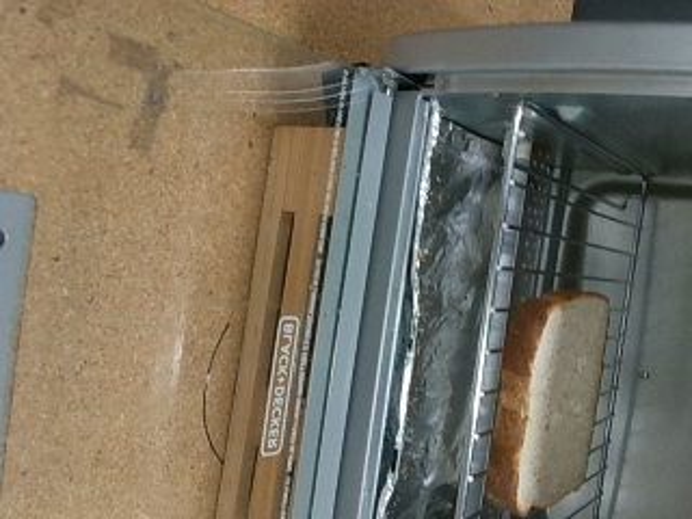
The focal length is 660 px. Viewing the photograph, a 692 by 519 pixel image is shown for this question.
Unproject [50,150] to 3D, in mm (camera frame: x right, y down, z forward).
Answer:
(-117, -41, 256)

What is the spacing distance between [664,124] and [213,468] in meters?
0.276

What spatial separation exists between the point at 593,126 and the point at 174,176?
0.199 m

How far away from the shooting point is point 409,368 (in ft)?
1.013

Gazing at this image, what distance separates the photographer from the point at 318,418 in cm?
30.2

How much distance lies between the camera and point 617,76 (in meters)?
0.254

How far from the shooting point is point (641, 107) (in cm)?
27.4

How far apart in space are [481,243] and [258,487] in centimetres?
18.9

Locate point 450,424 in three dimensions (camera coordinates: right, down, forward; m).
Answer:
(0.058, 0.102, 0.404)

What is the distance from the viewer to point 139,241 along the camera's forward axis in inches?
11.48

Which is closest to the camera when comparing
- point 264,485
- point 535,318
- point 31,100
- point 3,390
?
point 3,390

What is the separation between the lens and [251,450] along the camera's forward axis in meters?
0.340

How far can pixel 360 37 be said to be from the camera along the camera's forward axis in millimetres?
394

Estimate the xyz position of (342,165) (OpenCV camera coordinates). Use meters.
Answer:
(-0.006, -0.040, 0.292)

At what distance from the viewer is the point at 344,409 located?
1.011 ft

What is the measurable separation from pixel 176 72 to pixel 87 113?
0.047 meters

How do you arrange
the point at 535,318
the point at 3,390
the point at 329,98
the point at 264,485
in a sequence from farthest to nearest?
the point at 329,98
the point at 264,485
the point at 535,318
the point at 3,390

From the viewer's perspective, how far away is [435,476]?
398mm

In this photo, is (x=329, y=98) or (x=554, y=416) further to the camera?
(x=329, y=98)

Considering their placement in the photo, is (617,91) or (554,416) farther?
(554,416)

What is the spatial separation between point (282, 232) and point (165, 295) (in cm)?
6.6

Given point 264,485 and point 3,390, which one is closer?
point 3,390

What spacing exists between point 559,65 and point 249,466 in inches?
9.43
